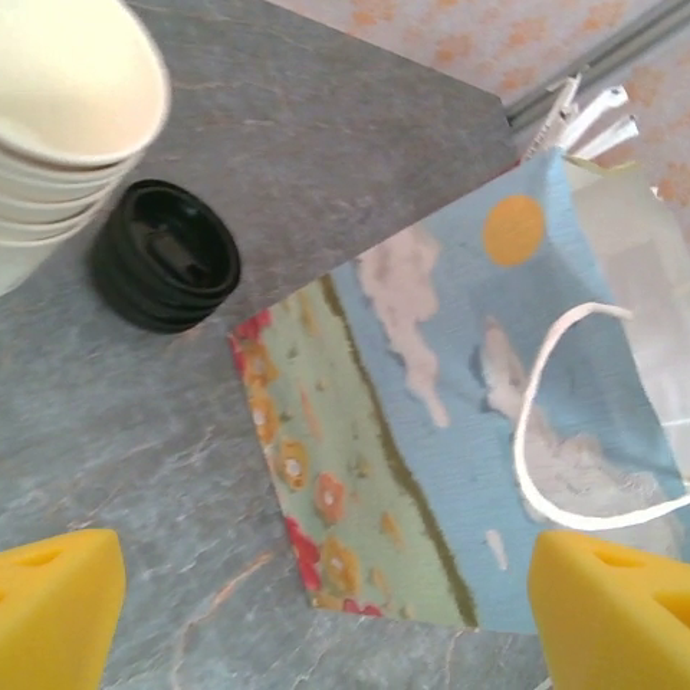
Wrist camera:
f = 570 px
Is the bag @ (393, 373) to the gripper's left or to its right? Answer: right
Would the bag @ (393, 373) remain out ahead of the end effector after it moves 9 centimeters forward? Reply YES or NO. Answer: YES
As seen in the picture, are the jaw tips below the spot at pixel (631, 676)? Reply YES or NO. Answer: NO
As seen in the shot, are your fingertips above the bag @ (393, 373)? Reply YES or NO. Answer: NO
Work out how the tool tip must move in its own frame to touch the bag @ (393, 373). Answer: right 3.6 centimeters / down 7.4 centimeters / forward 20.0 centimeters
